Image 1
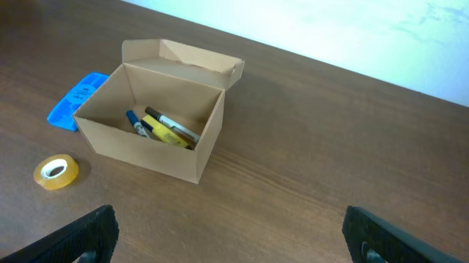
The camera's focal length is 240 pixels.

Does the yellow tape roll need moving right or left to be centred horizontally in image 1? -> right
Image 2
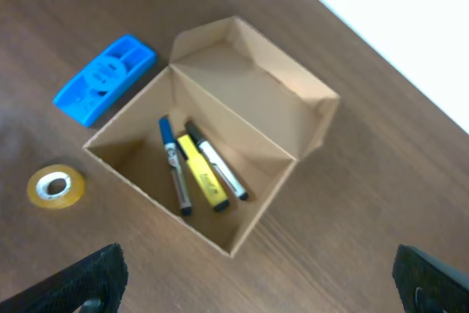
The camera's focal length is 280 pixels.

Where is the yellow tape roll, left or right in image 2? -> left
